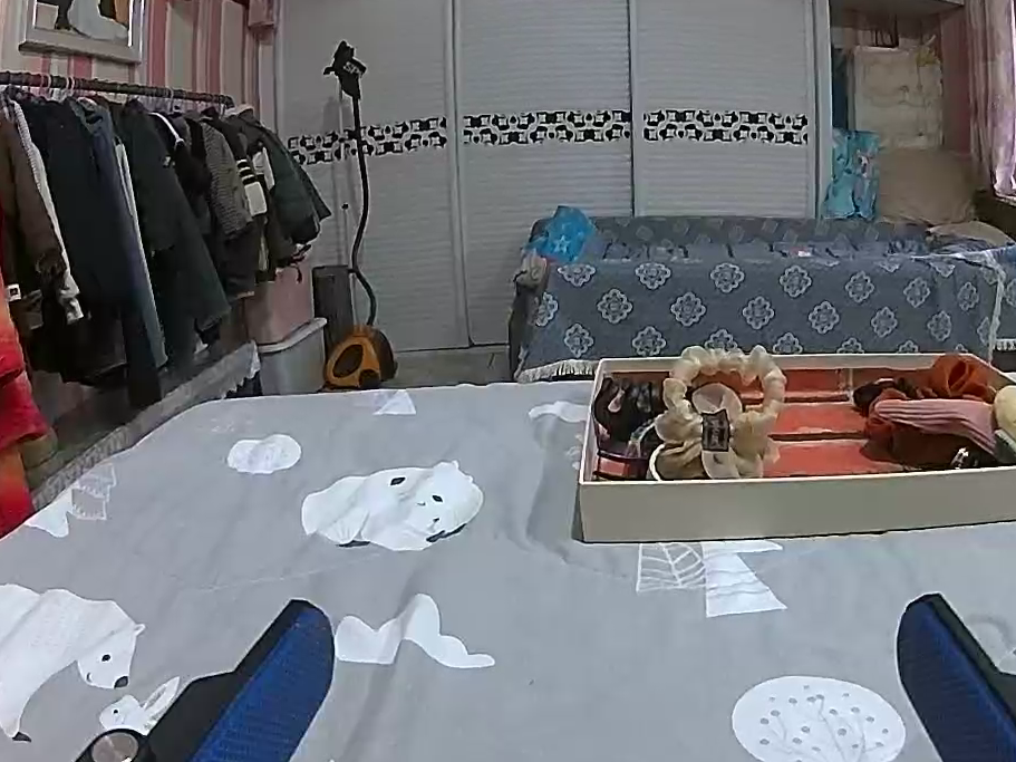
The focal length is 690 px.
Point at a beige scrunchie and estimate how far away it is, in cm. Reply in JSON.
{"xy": [681, 454], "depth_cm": 37.5}
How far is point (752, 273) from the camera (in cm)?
166.7
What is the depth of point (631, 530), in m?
0.353
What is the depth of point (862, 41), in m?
3.490
